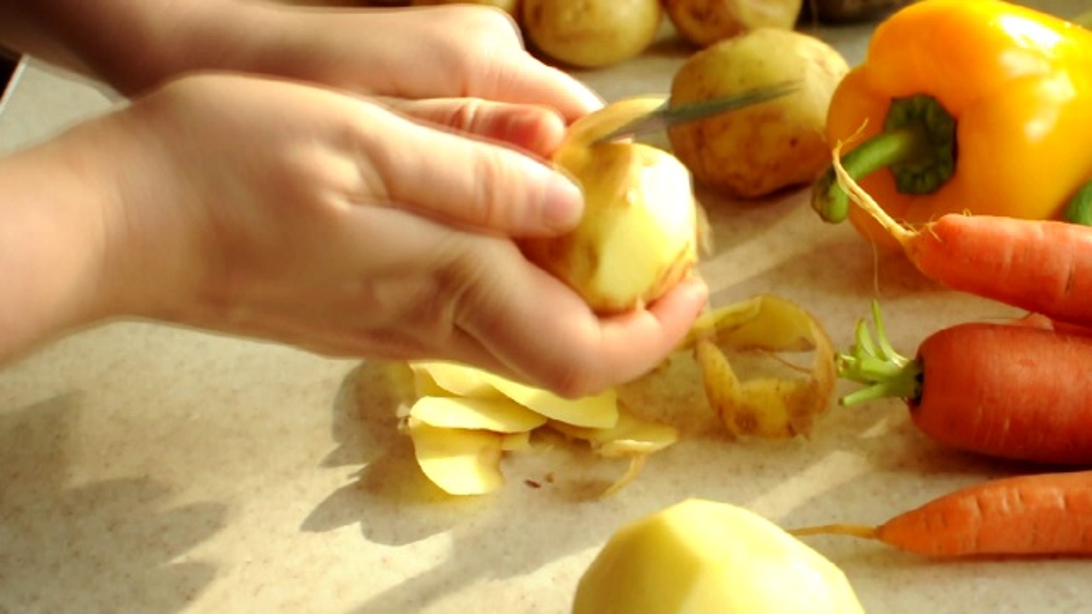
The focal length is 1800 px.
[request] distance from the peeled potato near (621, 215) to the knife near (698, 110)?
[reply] 0.036 meters
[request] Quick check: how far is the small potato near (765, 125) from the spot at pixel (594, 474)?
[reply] 0.168 meters
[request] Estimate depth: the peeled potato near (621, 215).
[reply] 0.480 meters
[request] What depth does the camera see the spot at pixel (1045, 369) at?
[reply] 0.572 meters
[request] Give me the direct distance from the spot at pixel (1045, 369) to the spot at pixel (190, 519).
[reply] 0.273 meters
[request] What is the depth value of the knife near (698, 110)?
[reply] 0.484 meters
